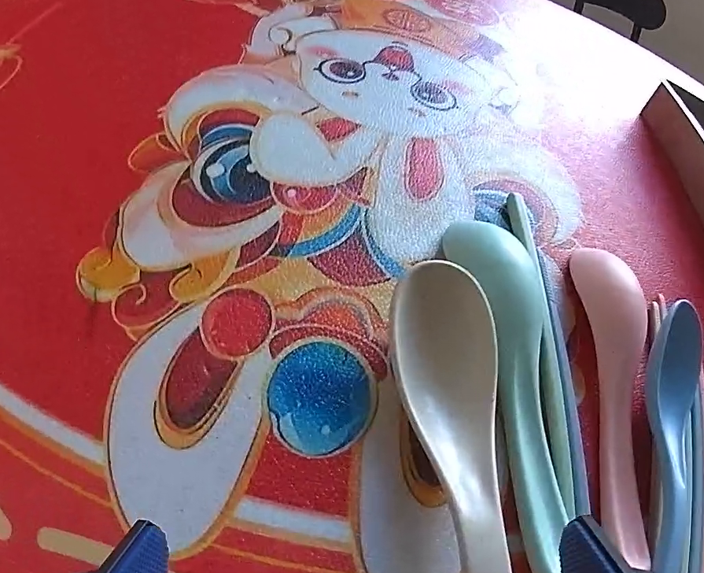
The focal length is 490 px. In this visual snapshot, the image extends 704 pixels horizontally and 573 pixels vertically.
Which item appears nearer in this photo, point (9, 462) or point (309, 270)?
point (9, 462)

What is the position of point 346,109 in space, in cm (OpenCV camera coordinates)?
(-0.3, -9.2, 23.9)

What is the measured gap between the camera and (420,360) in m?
0.149

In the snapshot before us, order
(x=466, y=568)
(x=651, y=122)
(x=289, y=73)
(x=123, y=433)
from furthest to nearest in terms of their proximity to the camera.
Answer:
(x=651, y=122), (x=289, y=73), (x=123, y=433), (x=466, y=568)

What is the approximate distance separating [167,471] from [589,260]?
0.187 metres

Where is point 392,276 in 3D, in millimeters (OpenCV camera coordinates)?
(15, -4, 183)

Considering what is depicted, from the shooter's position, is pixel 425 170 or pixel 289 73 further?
pixel 289 73

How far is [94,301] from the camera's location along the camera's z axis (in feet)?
0.511

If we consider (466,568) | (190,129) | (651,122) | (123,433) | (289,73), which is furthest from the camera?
(651,122)

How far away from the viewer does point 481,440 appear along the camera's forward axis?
0.138 metres

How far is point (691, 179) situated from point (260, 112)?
280 millimetres

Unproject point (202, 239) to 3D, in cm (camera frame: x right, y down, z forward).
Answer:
(-5.6, -1.9, 17.8)

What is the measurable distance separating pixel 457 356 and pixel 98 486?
12.0 cm

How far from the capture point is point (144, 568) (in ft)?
0.292

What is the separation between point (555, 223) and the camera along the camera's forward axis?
0.726ft

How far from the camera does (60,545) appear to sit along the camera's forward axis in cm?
10.9

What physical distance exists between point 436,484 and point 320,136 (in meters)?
0.162

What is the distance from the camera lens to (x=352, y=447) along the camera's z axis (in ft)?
0.470

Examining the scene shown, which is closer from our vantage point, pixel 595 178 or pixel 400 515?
pixel 400 515

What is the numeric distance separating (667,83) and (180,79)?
1.114 ft

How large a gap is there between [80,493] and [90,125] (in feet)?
0.574

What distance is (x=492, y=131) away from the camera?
0.255m

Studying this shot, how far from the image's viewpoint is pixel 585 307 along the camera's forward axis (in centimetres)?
18.1
